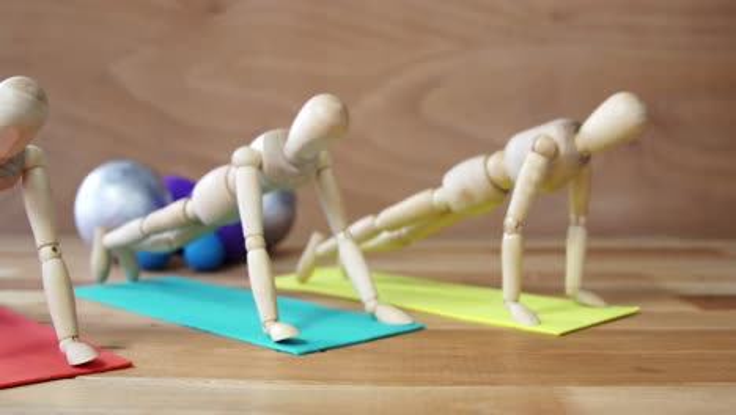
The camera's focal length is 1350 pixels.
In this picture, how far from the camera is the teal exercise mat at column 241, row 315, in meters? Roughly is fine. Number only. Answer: 0.61
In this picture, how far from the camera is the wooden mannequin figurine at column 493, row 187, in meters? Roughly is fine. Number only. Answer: 0.63
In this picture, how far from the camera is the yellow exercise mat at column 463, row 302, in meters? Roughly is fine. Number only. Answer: 0.63
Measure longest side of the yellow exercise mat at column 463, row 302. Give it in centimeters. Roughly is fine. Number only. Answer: 17
